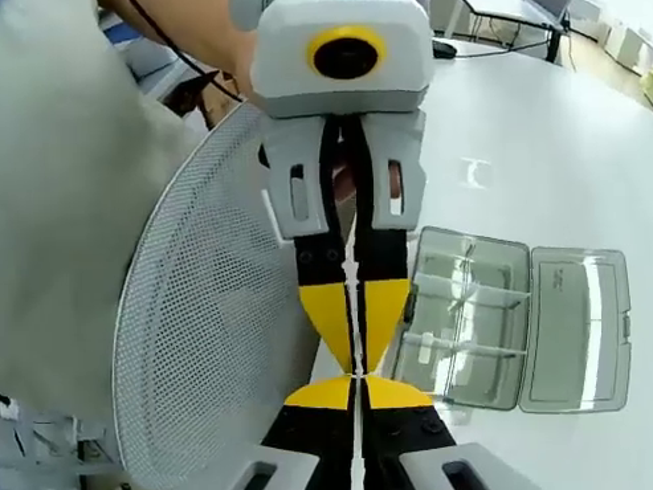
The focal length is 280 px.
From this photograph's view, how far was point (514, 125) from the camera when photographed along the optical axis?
361 mm

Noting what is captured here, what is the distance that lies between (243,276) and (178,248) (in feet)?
0.24

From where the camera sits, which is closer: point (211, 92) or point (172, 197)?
point (172, 197)

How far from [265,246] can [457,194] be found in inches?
9.55

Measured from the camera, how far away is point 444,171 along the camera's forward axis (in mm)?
344

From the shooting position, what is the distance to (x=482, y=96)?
1.336 feet

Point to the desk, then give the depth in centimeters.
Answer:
(538, 168), 31.5 centimeters

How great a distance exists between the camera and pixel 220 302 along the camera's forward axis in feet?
0.80

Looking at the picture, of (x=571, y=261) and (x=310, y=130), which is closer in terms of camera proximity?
(x=310, y=130)

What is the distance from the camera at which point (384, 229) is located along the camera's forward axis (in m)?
0.12

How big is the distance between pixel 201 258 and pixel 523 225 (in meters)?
0.36

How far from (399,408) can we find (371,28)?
4.83 inches

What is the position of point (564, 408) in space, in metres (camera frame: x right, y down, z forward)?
(0.206, 0.145, 0.144)

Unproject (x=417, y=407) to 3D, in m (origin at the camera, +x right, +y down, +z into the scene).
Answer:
(0.028, 0.052, 0.074)

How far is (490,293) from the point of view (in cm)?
22.2

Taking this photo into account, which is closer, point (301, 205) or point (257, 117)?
point (301, 205)

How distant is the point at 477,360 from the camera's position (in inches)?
9.15

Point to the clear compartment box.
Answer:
(518, 327)

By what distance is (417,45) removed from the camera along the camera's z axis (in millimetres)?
77
